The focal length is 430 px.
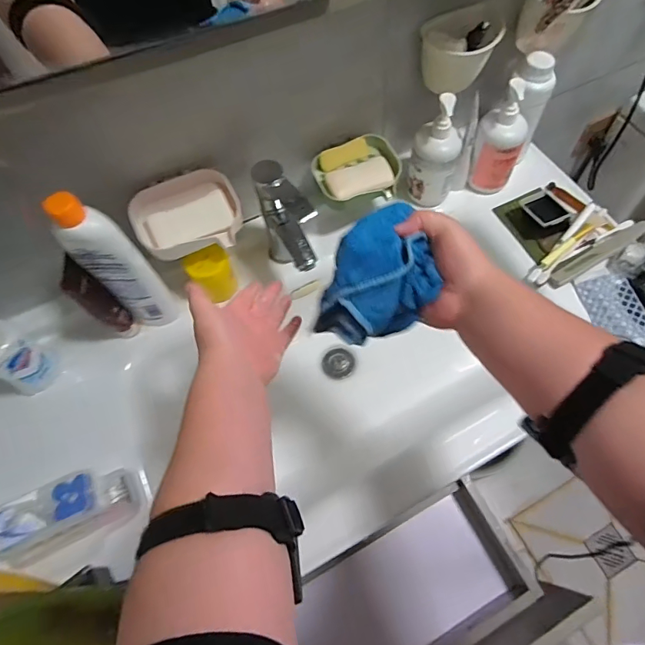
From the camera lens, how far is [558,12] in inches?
22.24

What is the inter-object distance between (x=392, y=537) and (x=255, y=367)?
49.9cm

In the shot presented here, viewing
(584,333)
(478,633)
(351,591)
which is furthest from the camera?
(351,591)

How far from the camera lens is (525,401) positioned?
0.308m

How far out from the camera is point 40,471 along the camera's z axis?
1.877 feet

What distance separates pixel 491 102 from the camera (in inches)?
29.21

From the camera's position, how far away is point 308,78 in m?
0.622

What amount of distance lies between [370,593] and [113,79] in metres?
0.820

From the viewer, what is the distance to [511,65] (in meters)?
0.689

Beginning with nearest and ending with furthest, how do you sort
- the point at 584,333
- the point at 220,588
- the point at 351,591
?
1. the point at 220,588
2. the point at 584,333
3. the point at 351,591

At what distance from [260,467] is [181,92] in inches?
20.59

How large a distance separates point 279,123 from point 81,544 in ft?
2.111

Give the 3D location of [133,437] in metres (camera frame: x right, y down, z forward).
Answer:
(-0.273, 0.169, 0.658)

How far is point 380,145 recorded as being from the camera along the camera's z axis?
675mm

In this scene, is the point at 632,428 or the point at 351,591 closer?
the point at 632,428

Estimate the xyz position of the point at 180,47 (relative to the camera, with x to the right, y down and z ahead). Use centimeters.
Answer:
(-18.1, -35.3, 57.0)

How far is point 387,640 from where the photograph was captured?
67.0cm

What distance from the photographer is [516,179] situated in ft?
2.456

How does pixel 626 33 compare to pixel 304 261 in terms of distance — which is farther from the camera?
pixel 626 33

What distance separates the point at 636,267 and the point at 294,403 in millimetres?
590

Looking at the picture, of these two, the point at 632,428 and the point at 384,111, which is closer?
the point at 632,428

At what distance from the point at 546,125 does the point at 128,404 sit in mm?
1083

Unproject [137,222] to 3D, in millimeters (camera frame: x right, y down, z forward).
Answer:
(-238, -129, 581)
